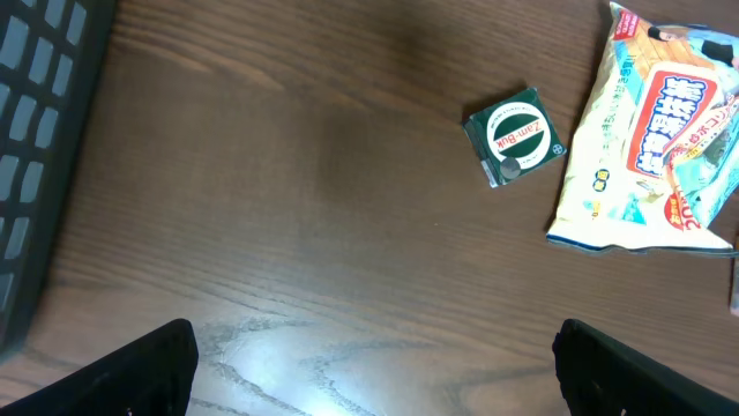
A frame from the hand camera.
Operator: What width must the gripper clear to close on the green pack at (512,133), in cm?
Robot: Probably around 6.5cm.
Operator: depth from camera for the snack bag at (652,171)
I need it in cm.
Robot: Looks like 29.6cm.
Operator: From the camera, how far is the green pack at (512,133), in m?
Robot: I'd estimate 0.304m.
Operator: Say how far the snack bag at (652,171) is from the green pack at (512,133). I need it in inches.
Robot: Straight line: 4.5in.
